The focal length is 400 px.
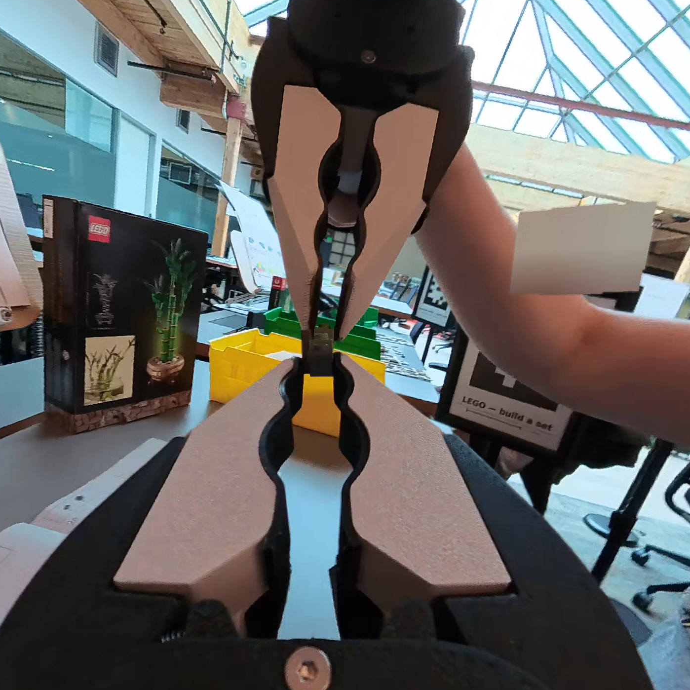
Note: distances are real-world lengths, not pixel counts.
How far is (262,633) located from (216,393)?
0.445 meters

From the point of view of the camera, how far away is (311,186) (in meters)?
0.167

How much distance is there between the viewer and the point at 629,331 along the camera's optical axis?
363mm

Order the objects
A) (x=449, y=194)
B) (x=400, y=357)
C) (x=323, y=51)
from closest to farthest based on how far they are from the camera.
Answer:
1. (x=323, y=51)
2. (x=449, y=194)
3. (x=400, y=357)

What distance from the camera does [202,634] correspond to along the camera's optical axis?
0.166 ft

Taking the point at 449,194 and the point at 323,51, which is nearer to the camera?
the point at 323,51

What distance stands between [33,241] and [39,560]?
8.468 ft

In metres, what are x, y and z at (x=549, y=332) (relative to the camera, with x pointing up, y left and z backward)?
(0.007, -0.173, -0.356)

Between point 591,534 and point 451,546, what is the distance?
8.111 feet

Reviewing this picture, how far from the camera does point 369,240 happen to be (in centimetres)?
16.3

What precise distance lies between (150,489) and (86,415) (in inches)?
18.62

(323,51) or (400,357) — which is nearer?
(323,51)

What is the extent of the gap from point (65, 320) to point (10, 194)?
145 millimetres

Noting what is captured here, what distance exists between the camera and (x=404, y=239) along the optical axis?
170 millimetres

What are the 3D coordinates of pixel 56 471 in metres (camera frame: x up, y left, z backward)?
(-0.131, 0.295, -0.373)

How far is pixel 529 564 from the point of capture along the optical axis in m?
0.064

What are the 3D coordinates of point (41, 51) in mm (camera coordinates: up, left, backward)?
(3077, 3266, -4502)

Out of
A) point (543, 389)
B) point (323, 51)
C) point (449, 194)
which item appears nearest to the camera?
point (323, 51)

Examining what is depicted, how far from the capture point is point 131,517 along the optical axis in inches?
2.73

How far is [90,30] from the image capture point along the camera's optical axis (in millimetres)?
5106

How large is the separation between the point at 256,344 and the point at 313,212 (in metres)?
0.690

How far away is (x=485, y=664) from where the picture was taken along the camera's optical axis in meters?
0.047
